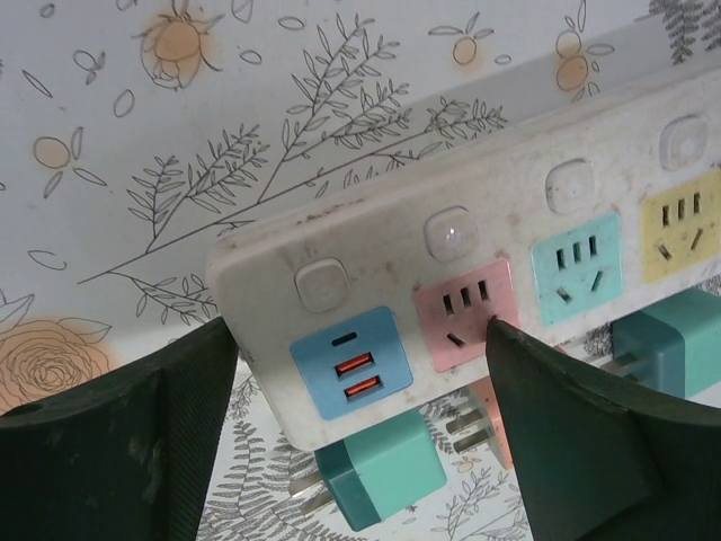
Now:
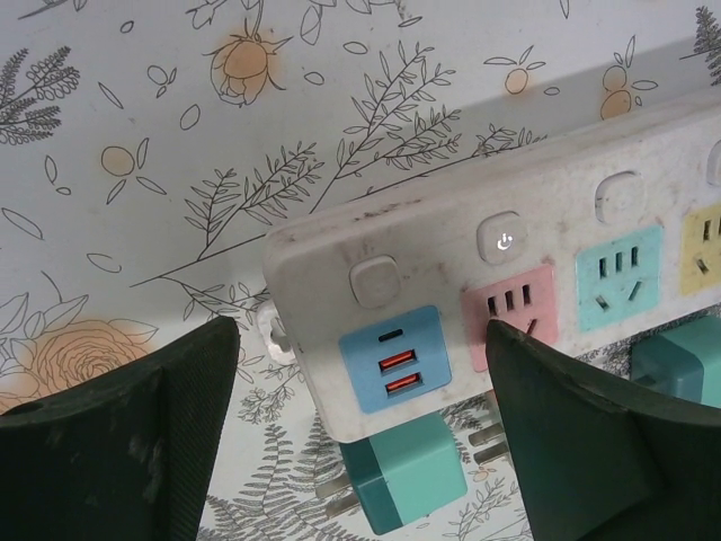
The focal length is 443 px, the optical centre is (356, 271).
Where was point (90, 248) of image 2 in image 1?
[31, 245]
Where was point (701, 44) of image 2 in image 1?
[656, 4]
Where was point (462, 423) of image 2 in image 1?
[440, 411]
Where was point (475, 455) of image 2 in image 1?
[456, 445]
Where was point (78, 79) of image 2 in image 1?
[2, 68]
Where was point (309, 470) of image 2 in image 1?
[283, 468]
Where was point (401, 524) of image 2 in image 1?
[379, 519]
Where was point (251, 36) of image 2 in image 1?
[180, 16]
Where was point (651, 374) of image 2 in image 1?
[633, 352]
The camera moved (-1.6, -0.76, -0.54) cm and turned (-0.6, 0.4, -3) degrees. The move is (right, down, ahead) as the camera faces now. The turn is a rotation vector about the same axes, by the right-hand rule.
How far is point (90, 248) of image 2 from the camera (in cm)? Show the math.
Same point in image 1: (31, 245)
Lens distortion: small
Corrected for the turn = (31, 245) rotated by (0.6, -0.4, 3) degrees = (28, 223)
Parallax in x = 28 − 90 = -62 px
Pixels from centre = 28 − 356 = -328 px
Depth = (focal length × move right − pixels from centre × move ahead) ÷ parallax = (443 × (-1.6) − (-328) × (-0.54)) ÷ (-62) = (-708.8 − 177.12) ÷ (-62) = -885.92 ÷ (-62) = 14.3 cm
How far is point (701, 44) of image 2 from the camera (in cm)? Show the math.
Same point in image 1: (656, 4)
Lens distortion: small
Corrected for the turn = (656, 4) rotated by (0.6, -0.4, 3) degrees = (667, 15)
Parallax in x = 667 − 701 = -34 px
Pixels from centre = 667 − 356 = 311 px
Depth = (focal length × move right − pixels from centre × move ahead) ÷ parallax = (443 × (-1.6) − 311 × (-0.54)) ÷ (-34) = (-708.8 − (-167.94)) ÷ (-34) = -540.86 ÷ (-34) = 15.9 cm
